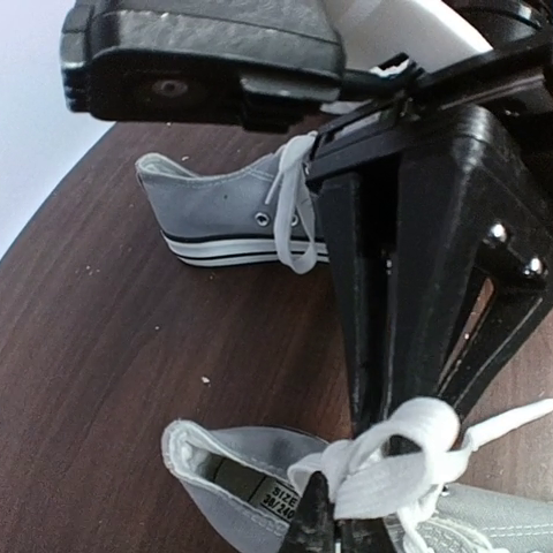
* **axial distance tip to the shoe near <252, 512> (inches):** 0.4
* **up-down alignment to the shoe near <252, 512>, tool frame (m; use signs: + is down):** 0.031
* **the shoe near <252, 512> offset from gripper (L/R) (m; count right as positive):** -0.029
